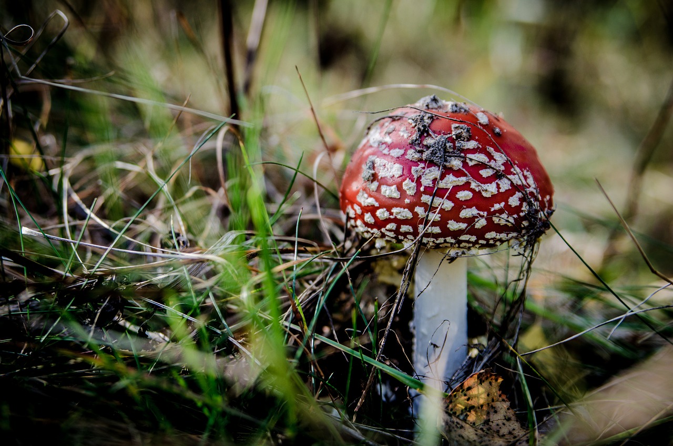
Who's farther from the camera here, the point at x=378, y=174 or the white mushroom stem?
the white mushroom stem

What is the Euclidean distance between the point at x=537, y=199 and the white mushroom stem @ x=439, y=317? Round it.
6cm

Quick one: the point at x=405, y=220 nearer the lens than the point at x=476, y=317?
yes

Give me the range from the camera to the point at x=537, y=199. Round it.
16cm

